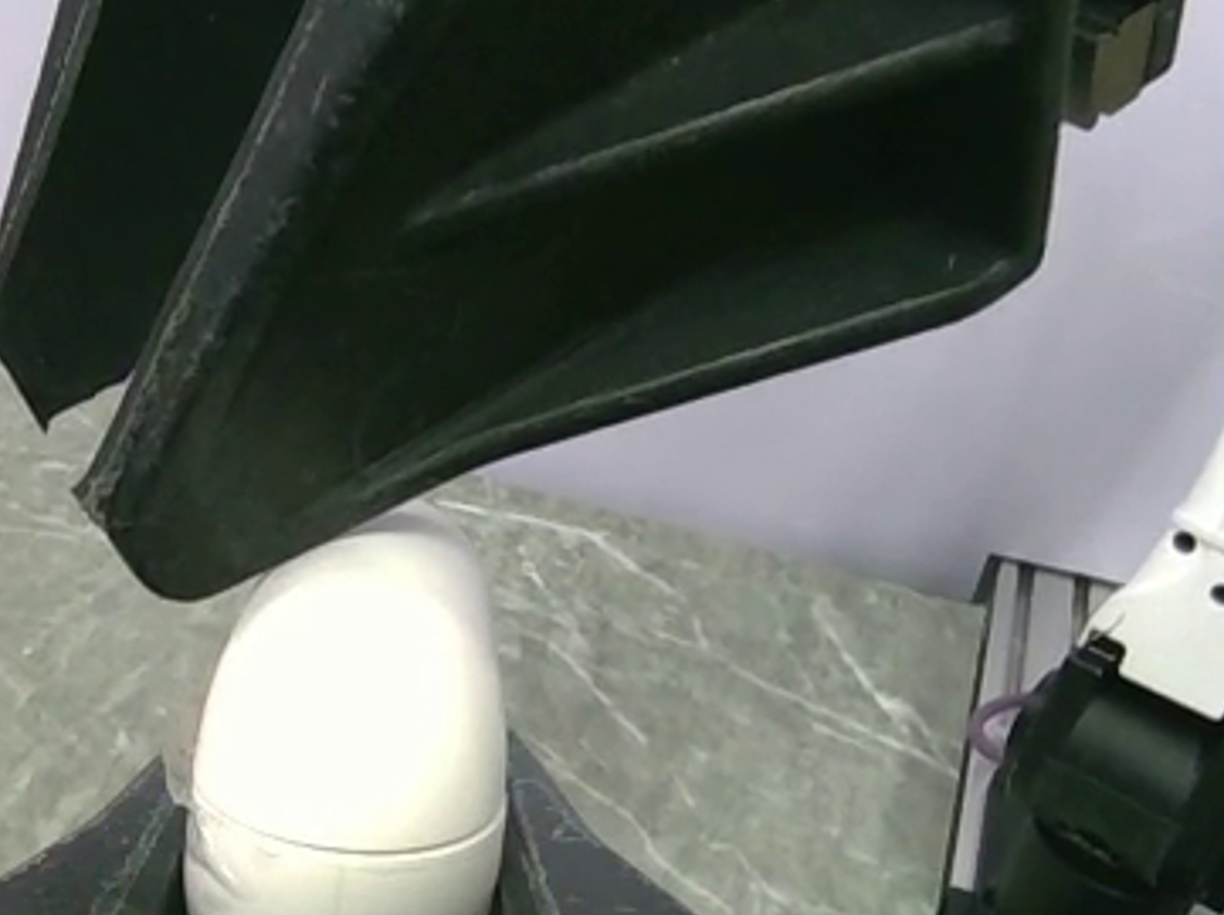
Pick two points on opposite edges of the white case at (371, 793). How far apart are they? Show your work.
True size ≈ 2.4 cm
Opposite edges: (191, 793), (506, 793)
Size in the image = 506 − 191 = 315 px
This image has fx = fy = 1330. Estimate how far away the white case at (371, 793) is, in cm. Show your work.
Distance = focal length × true size / size in the image = 1330 × 2.4 / 315 = 10.1 cm
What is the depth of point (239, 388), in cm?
9.8
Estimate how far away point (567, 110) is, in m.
0.095
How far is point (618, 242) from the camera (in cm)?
10.7
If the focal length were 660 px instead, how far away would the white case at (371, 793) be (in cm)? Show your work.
Distance = focal length × true size / size in the image = 660 × 2.4 / 315 = 5.0 cm
